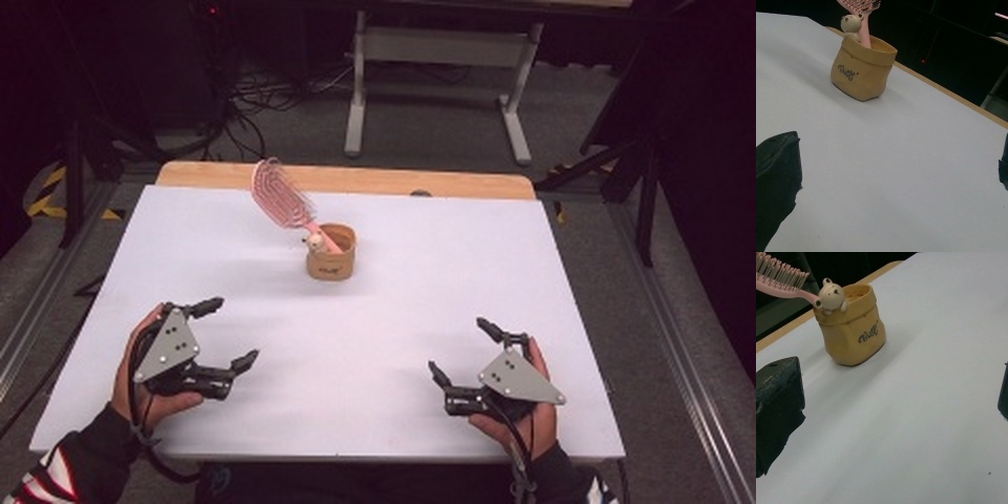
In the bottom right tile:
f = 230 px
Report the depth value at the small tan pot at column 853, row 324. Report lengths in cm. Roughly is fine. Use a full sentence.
The small tan pot at column 853, row 324 lies at roughly 26 cm from the camera.

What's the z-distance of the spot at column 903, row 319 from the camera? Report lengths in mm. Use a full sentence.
In camera coordinates, the spot at column 903, row 319 has a depth of 363 mm.

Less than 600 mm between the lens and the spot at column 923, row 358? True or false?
True

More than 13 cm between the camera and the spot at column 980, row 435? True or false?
True

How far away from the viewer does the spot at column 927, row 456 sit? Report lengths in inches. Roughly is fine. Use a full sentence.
Relative to the camera, the spot at column 927, row 456 sits at a depth of 7 in.

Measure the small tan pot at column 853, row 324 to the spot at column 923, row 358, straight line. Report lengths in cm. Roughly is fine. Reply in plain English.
Straight-line distance, the small tan pot at column 853, row 324 to the spot at column 923, row 358: 9 cm.

